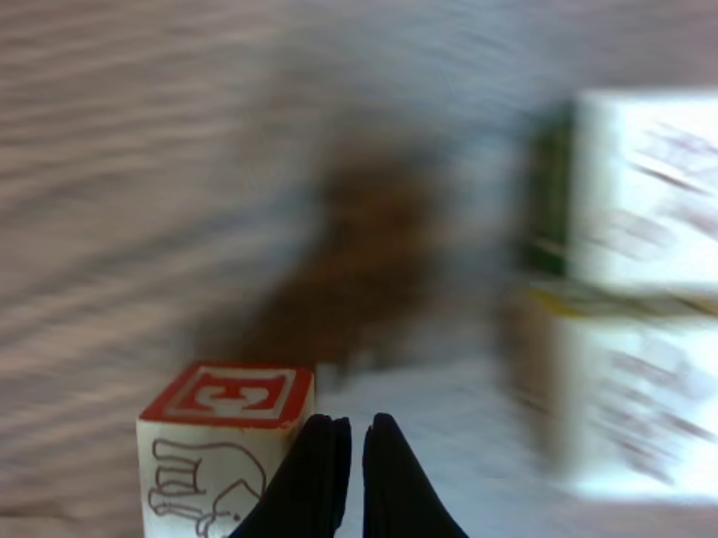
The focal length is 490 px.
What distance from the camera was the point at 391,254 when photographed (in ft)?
0.358

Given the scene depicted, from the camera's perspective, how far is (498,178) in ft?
0.346

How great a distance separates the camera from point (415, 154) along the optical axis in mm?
105

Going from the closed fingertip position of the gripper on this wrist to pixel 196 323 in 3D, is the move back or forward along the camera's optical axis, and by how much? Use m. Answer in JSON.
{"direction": "forward", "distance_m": 0.019}

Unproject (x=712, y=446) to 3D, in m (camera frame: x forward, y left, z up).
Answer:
(0.083, -0.059, -0.030)

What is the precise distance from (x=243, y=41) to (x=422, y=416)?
94mm

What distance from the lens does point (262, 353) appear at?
11.5 centimetres

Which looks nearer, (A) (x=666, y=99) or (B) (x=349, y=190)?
(A) (x=666, y=99)

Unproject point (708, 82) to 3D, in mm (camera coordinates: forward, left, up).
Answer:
(100, -71, 38)

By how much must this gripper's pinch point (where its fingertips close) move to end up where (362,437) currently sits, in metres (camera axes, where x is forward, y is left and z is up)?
(0.022, -0.006, -0.007)

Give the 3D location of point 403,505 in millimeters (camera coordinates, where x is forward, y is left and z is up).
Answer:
(61, -6, -30)

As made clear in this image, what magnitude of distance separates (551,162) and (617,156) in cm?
2.8

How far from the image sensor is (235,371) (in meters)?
0.107

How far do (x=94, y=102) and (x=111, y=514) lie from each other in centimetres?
10.4

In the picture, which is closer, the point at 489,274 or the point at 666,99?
the point at 666,99

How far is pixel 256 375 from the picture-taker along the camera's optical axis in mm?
105

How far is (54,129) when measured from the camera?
0.108 m

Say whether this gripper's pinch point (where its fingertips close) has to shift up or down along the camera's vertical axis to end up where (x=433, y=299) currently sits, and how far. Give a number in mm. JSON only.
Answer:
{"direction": "up", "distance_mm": 27}

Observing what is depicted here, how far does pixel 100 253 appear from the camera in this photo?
112 mm

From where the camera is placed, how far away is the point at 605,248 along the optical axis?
7.9cm

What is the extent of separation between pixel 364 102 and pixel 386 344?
5.4cm

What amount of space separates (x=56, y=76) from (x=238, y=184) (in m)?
0.048

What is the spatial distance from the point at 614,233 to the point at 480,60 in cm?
4.7

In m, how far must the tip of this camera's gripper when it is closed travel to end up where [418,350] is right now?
0.030

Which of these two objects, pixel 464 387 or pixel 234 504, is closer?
pixel 234 504
